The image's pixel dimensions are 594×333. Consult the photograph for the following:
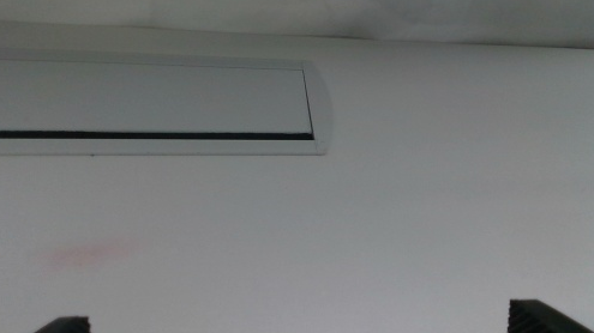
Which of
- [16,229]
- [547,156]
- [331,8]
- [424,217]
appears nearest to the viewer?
[16,229]

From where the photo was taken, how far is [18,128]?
447 mm

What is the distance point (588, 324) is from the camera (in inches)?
15.76

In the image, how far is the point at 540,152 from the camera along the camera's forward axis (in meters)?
0.496

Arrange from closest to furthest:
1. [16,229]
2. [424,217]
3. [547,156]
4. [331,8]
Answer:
[16,229] → [424,217] → [547,156] → [331,8]

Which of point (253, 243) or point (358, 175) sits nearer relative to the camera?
point (253, 243)

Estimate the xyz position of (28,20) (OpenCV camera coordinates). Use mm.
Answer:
(-250, -136, 517)

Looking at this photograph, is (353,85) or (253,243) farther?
(353,85)

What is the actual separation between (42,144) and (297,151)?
0.202m

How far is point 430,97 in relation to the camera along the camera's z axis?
1.734ft

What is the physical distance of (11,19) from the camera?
0.515m

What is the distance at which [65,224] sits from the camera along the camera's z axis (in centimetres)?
40.1

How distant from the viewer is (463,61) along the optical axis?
0.562 metres

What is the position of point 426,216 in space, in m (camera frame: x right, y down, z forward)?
(0.106, 0.041, 0.442)

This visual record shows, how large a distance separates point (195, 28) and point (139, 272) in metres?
0.264

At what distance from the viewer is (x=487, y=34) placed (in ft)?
1.973

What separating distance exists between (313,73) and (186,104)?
0.421 ft

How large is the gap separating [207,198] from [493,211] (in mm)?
237

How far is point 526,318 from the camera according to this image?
107mm

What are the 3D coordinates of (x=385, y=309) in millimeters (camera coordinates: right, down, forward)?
(64, 103, 390)

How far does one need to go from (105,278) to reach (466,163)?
0.310 m

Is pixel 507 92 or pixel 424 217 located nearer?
pixel 424 217

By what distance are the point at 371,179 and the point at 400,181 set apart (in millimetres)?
25
